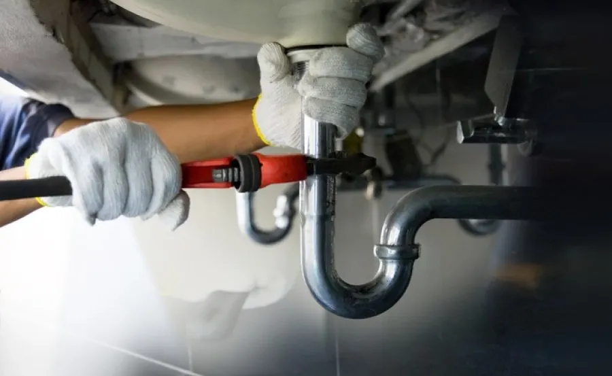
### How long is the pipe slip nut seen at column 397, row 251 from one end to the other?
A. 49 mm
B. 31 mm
A. 49 mm

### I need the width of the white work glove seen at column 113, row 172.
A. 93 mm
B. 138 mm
A. 93 mm

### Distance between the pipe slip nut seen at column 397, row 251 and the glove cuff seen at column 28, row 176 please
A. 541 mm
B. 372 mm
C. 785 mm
B. 372 mm

